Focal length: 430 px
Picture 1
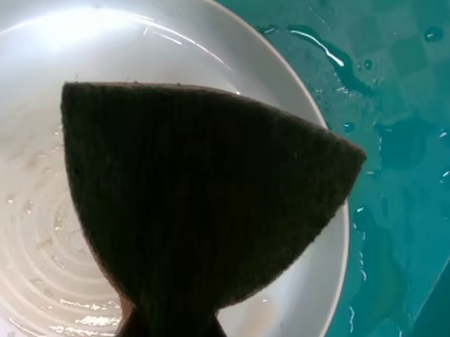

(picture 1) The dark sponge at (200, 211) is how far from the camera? 7.2 cm.
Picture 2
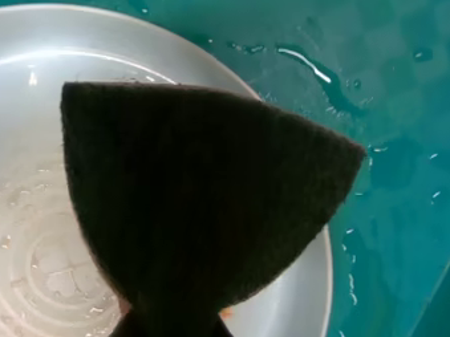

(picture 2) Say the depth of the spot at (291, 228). 7.6 cm.
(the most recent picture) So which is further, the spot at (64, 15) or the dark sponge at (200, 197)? The spot at (64, 15).
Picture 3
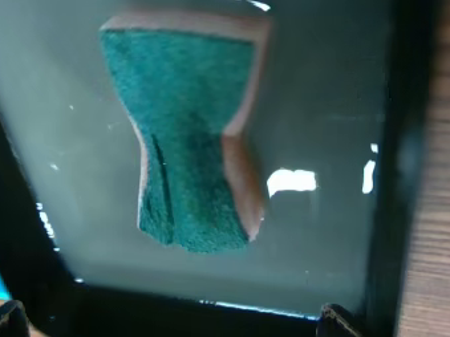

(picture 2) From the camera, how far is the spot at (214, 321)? 7.4 cm.
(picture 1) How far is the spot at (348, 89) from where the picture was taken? 16.7 cm.
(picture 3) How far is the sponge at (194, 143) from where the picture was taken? 15.7 cm.
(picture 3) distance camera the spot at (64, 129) 19.8 cm.
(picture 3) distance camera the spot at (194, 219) 17.4 cm.
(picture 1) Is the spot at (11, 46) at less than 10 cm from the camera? No.
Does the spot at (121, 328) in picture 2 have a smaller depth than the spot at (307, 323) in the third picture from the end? Yes.
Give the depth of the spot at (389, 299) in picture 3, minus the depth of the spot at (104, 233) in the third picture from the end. 11.3 cm.
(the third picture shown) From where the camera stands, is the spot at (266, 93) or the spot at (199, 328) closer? The spot at (266, 93).
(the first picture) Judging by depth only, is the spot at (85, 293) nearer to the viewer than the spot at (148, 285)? No.
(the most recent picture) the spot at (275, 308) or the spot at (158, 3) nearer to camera The spot at (158, 3).
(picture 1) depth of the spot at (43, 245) 16.5 cm.
